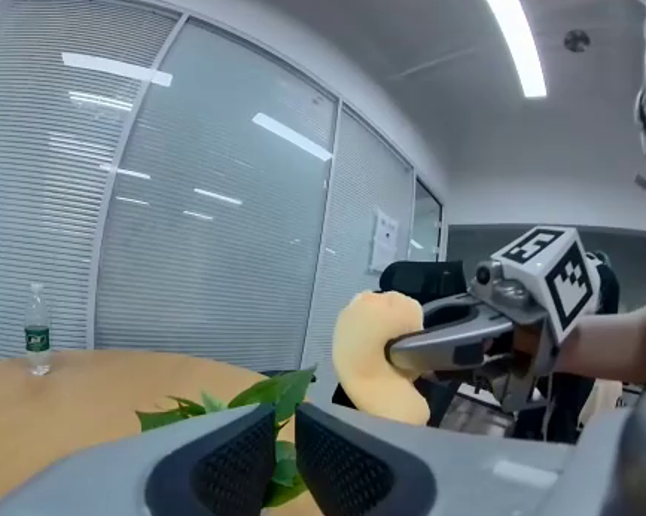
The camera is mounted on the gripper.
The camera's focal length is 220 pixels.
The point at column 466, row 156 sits 309.9 centimeters from the camera.
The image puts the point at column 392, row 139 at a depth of 201.0 centimeters.
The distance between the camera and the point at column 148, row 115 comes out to 73.6 centimeters.
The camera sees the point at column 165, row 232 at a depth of 80.1 centimeters.
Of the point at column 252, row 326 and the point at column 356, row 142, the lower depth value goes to the point at column 252, row 326.
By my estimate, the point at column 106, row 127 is 61.8 centimeters from the camera.
